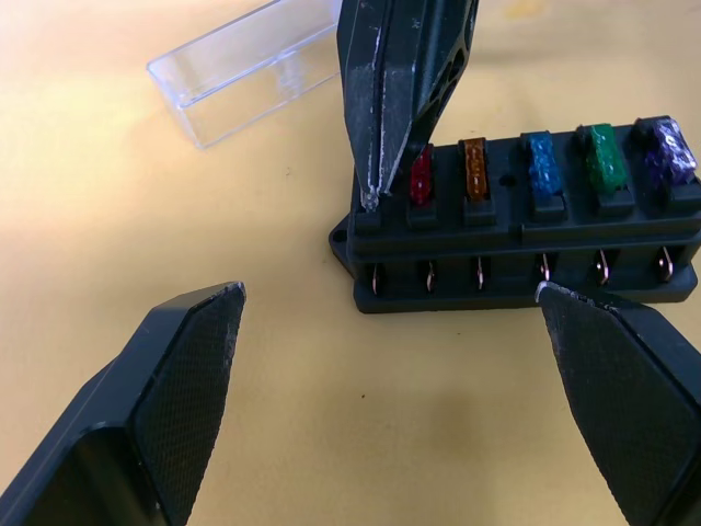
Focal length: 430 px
Find the real distance, not the image one, between the spot at pixel (445, 305) and the spot at pixel (409, 488). 5.1 cm.
How far do you reckon the spot at pixel (390, 413) is from the spot at pixel (335, 240)? 6.0 cm.
How far off is the spot at pixel (335, 240) from whoever took this picture? 14.8 cm.
Quick one: depth of the spot at pixel (445, 305)? 13.0 cm.
The spot at pixel (203, 352) and the spot at pixel (390, 413): which of them is farther from the lens? The spot at pixel (390, 413).
